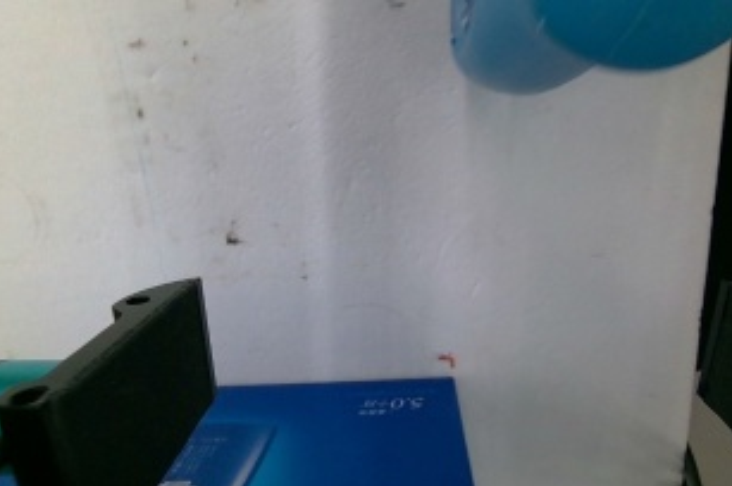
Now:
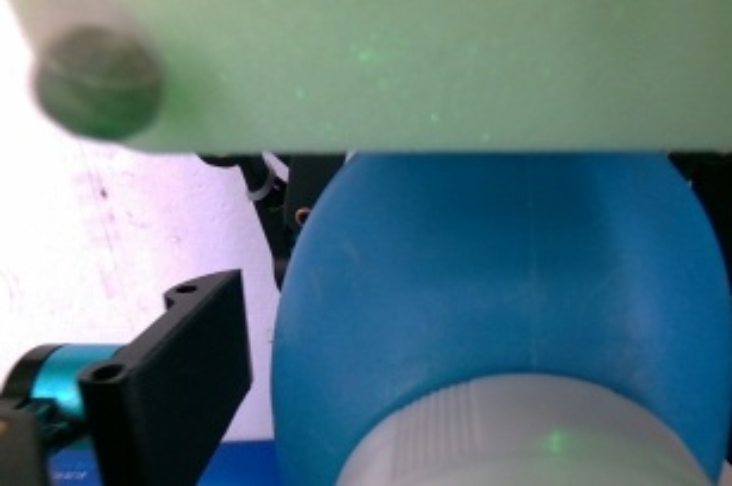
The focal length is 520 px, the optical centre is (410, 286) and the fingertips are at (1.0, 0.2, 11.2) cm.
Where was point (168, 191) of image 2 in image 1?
[207, 113]
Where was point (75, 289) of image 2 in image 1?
[103, 216]
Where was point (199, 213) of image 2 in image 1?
[238, 137]
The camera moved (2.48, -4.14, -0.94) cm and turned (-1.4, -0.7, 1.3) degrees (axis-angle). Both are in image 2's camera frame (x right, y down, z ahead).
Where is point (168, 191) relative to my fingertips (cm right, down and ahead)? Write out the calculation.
In image 1: (207, 113)
Lens distortion: small
Without the rotation = (207, 113) rotated by (1.4, 0.7, -1.3) degrees = (209, 104)
Parallax in y = 104 - 191 = -87 px
Pixels from centre = 104 - 286 = -182 px
Depth = (focal length · move down - pixels from centre · move ahead) / parallax = (520 · (-4.14) - (-182) · (-0.94)) / (-87) = (-2152.8 - 171.08) / (-87) = -2323.88 / (-87) = 26.7 cm
Right of the camera = (x - centre x) · depth / focal length = (168 - 410) · 26.7 / 520 = -12.4 cm
Down from the camera = (y - centre y) · depth / focal length = (191 - 286) · 26.7 / 520 = -4.9 cm
Offset = (right, down, depth) - fingertips = (-12.4, -4.9, 26.7) - (1.0, 0.2, 11.2) = (-13.4, -5.1, 15.5) cm
Between the fingers? no
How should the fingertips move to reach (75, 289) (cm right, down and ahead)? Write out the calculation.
In image 1: (103, 216)
Lens distortion: small
Without the rotation = (103, 216) rotated by (1.4, 0.7, -1.3) degrees = (109, 210)
Parallax in y = 210 - 289 = -79 px
Pixels from centre = 210 - 286 = -76 px
Depth = (focal length · move down - pixels from centre · move ahead) / parallax = (520 · (-4.14) - (-76) · (-0.94)) / (-79) = (-2152.8 - 71.44) / (-79) = -2224.24 / (-79) = 28.2 cm
Right of the camera ≈ -18.4 cm
Down from the camera ≈ 0.2 cm
Offset = (right, down, depth) - fingertips = (-18.4, 0.2, 28.2) - (1.0, 0.2, 11.2) = (-19.4, 0.0, 17.0) cm
Between the fingers? no
